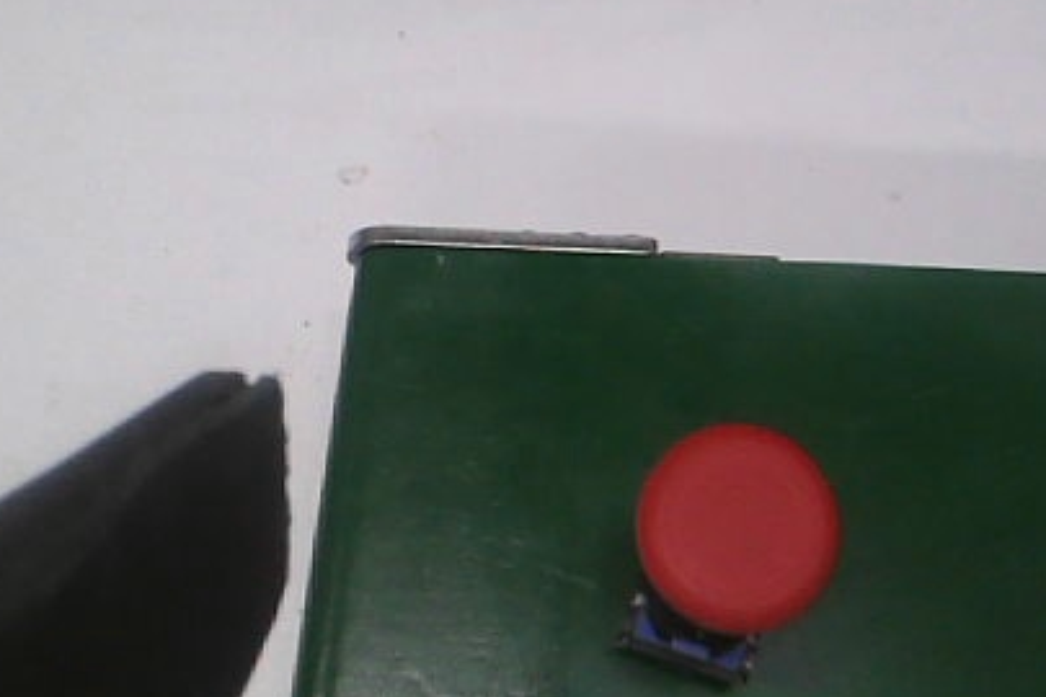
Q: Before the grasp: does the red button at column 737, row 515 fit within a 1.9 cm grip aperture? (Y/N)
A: N
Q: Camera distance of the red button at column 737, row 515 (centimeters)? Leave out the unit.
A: 24.7
